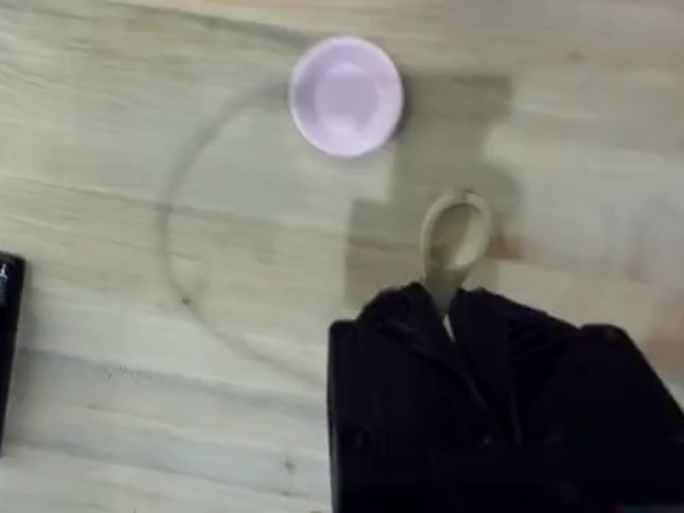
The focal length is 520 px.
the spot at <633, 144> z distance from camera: 14.8 in.
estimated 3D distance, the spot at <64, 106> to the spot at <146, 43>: 3.1 in.
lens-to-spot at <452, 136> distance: 14.9 in.
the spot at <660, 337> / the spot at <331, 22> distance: 13.3 in.
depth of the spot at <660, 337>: 15.8 in.
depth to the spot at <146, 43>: 14.7 in.
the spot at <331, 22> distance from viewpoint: 14.4 in.
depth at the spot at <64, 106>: 15.1 in.
